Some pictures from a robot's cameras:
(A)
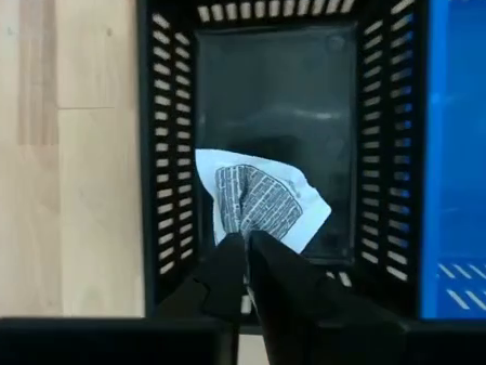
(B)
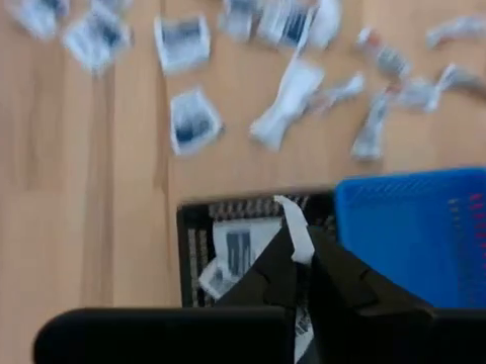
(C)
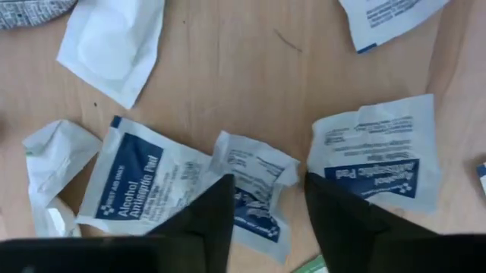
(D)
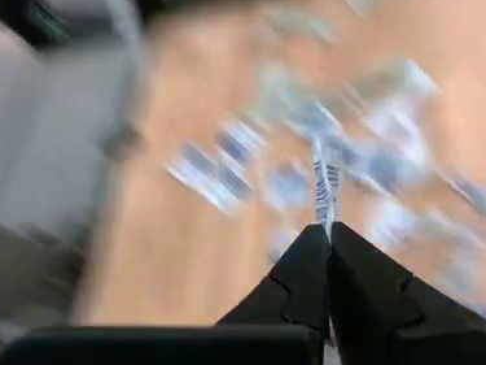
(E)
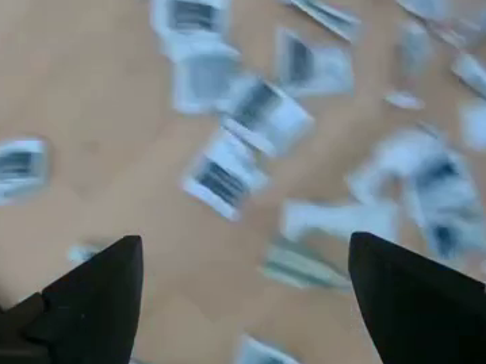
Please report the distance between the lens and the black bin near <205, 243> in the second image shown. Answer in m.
0.250 m.

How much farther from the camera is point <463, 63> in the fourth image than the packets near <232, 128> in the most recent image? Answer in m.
0.106 m.

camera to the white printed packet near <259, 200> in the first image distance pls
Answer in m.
0.112 m.

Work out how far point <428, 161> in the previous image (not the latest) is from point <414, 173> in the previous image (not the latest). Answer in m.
0.018 m.

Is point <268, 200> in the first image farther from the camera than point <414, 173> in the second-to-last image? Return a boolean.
False

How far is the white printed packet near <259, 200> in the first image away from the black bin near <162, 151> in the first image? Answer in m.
0.060 m.

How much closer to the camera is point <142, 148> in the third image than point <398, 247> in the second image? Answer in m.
0.166 m.

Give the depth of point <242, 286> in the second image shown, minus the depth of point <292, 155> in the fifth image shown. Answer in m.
-0.271 m.

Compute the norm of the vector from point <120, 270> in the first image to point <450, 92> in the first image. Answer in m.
0.198 m.

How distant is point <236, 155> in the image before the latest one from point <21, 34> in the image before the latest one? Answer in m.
0.516 m.

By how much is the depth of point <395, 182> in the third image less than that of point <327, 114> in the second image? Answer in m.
0.193 m.

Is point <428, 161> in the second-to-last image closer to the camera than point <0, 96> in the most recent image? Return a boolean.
False

